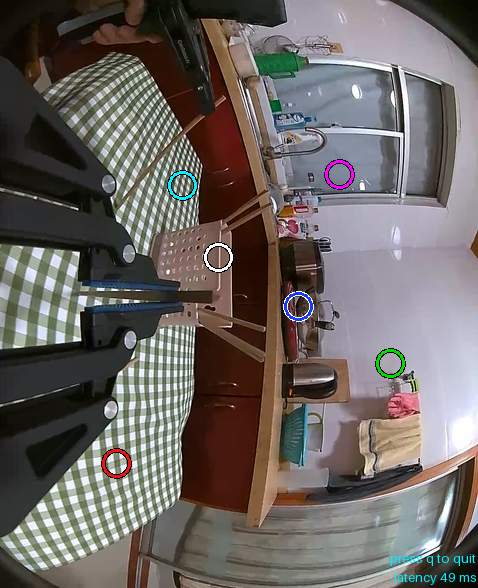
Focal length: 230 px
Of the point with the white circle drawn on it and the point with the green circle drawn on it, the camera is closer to the point with the white circle drawn on it.
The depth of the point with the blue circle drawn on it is one hundred four centimetres.
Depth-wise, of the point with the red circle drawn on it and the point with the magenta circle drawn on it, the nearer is the point with the red circle drawn on it.
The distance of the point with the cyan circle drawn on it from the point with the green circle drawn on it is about one hundred thirty-six centimetres.
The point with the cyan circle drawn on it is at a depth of fifty-six centimetres.
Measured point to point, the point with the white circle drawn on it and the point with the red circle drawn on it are thirty-eight centimetres apart.
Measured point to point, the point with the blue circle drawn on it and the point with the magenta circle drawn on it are one hundred fourteen centimetres apart.
